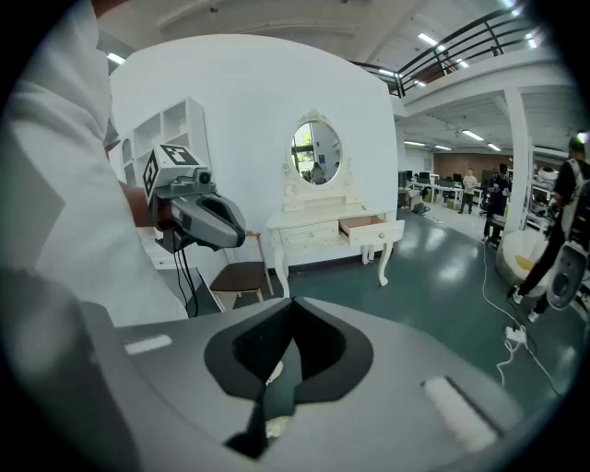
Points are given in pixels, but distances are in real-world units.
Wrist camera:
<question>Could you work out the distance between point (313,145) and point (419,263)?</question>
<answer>6.1 ft</answer>
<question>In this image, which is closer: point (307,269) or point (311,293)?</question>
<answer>point (311,293)</answer>
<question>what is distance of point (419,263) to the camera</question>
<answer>4.6 ft</answer>
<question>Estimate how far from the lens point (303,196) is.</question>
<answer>4.1 ft</answer>
